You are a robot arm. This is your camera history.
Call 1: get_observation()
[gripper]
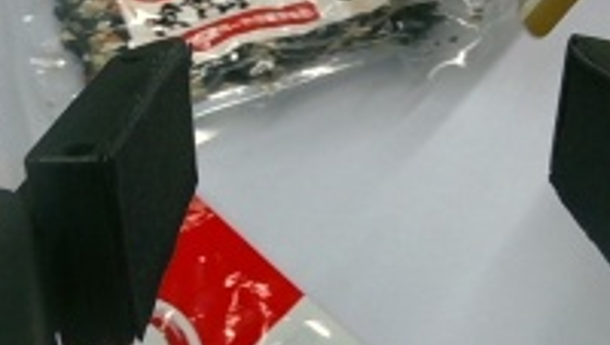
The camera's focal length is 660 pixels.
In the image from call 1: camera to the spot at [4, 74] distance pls 29.1 centimetres.
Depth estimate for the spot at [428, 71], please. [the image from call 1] 30.9 centimetres.
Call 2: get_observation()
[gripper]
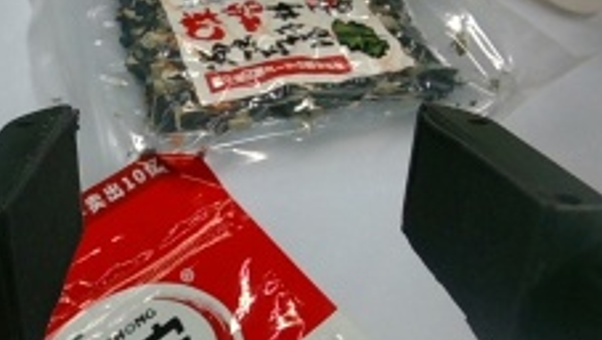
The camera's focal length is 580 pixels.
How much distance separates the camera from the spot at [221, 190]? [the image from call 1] 27.4 centimetres.
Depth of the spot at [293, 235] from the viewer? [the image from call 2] 25.7 centimetres.
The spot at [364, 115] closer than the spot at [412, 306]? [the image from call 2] No.
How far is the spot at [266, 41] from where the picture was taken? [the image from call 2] 31.1 centimetres.
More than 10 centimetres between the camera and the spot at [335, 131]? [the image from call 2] Yes.
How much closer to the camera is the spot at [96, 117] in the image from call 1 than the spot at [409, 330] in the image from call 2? 15.8 centimetres.
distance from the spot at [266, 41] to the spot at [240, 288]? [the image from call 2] 14.3 centimetres.
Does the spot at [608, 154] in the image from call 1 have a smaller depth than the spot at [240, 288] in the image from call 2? Yes.
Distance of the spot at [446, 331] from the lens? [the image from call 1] 24.7 centimetres.
